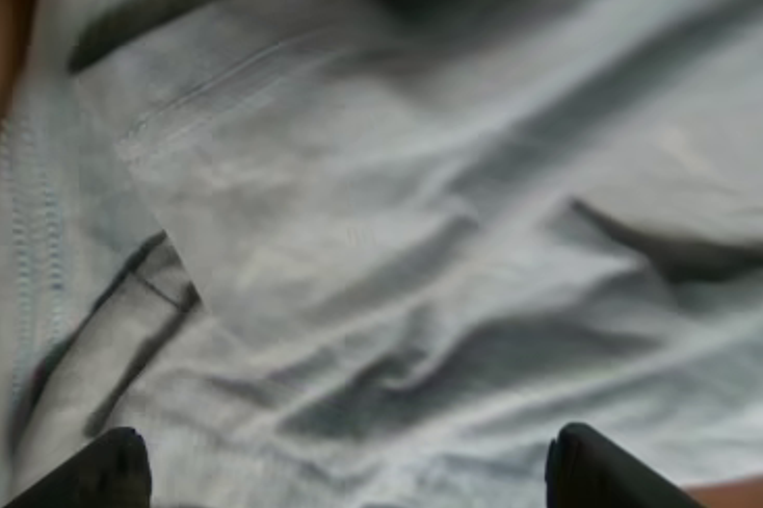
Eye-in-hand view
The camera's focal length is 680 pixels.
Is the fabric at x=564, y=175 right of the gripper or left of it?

Right

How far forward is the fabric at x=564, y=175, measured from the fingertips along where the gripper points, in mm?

105 mm

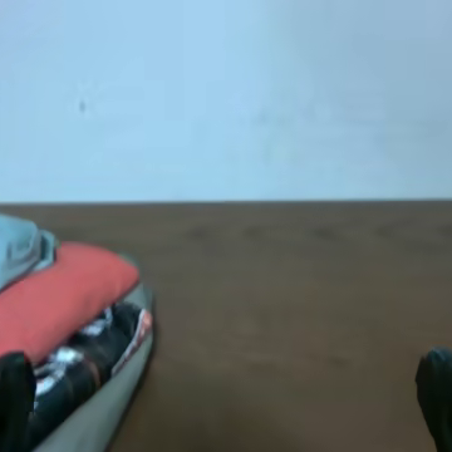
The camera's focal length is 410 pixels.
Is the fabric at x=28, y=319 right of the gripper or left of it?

Left

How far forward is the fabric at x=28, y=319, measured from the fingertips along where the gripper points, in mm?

198 mm

